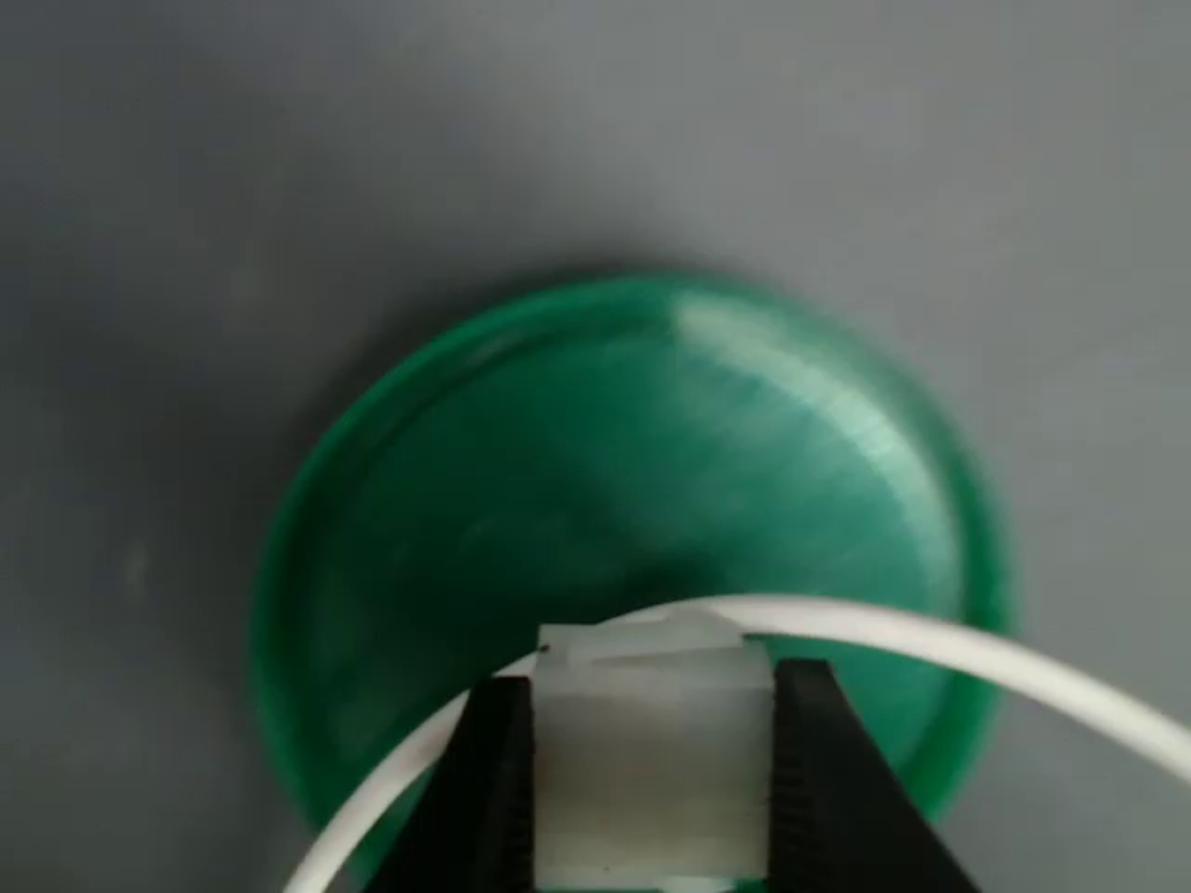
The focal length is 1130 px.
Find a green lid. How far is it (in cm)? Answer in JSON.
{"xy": [609, 447], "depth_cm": 13.7}
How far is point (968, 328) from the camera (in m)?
0.136
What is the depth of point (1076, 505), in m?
0.143
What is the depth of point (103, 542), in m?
0.140
